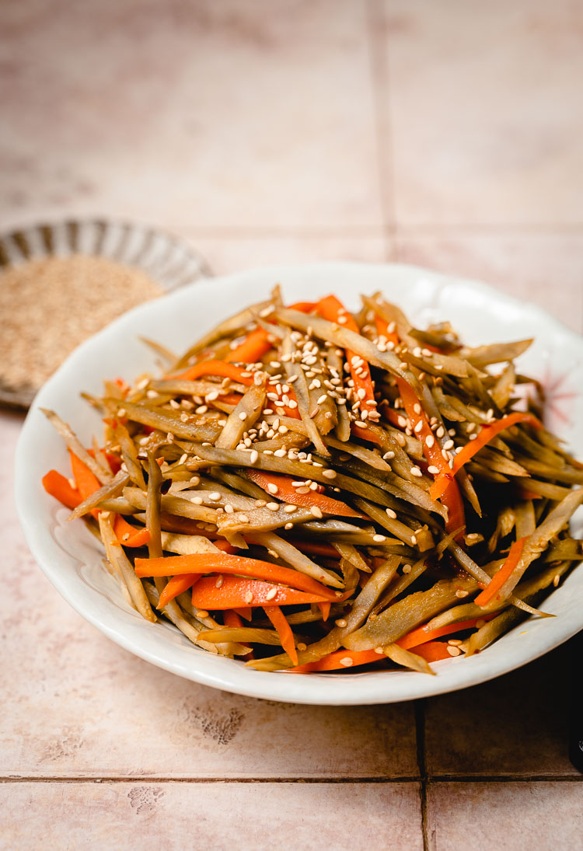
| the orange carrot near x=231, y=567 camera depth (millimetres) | 338 |
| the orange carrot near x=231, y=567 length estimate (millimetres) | 57 |
